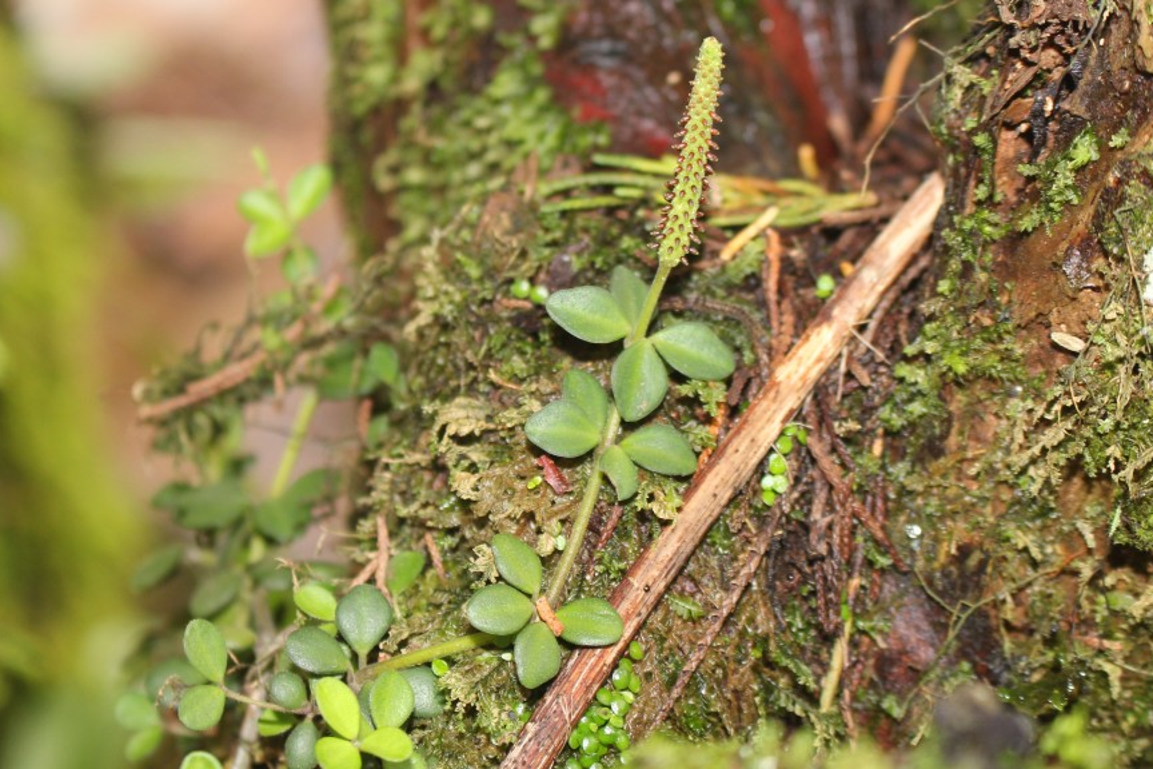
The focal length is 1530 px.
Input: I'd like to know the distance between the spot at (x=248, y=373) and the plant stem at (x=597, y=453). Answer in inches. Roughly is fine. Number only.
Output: 3
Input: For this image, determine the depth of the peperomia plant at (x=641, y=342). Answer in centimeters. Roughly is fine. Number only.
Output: 20
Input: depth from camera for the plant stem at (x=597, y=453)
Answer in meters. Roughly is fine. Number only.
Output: 0.20
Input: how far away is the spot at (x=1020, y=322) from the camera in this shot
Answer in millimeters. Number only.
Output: 204
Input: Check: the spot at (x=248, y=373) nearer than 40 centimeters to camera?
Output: Yep.
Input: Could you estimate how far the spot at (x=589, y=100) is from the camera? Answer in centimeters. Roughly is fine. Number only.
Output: 25
